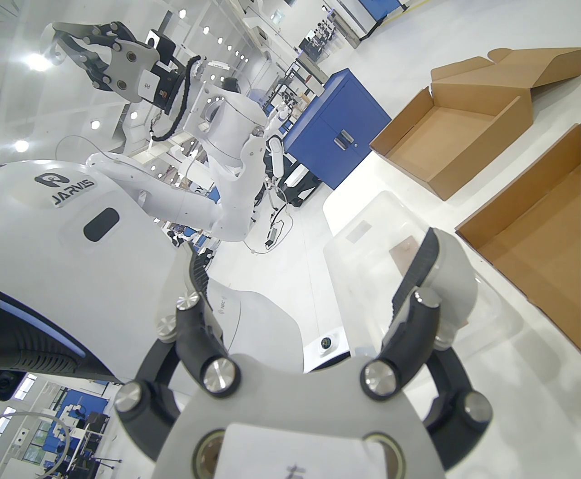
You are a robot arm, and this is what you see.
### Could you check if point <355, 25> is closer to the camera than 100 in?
no

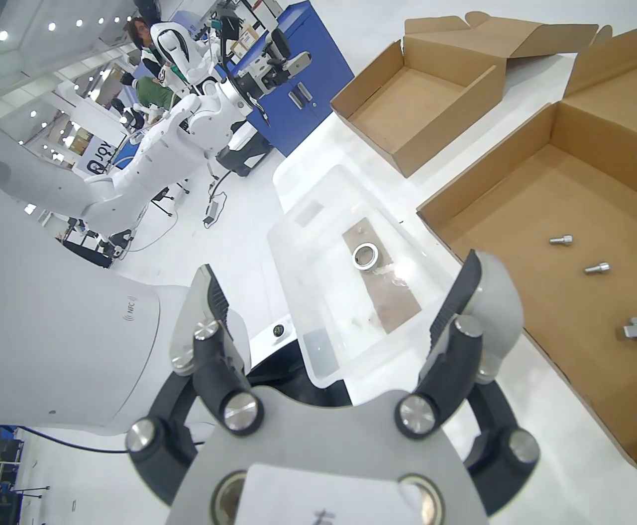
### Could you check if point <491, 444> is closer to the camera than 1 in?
no

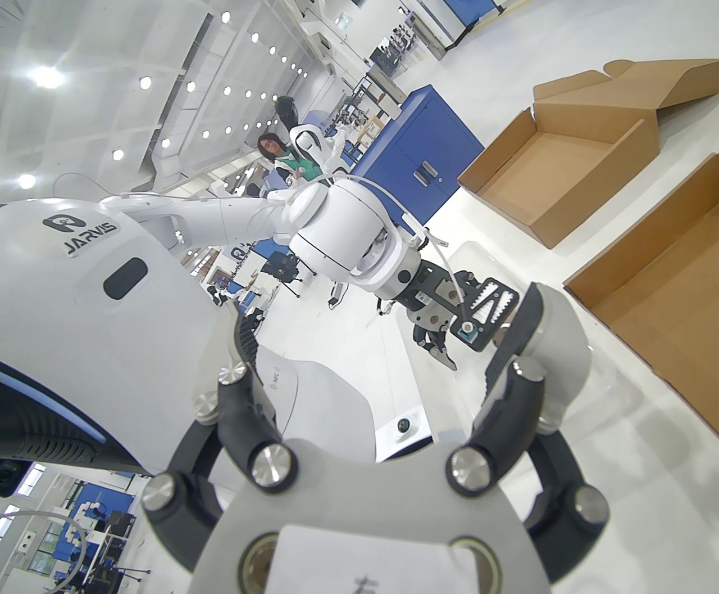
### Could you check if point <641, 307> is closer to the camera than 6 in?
no

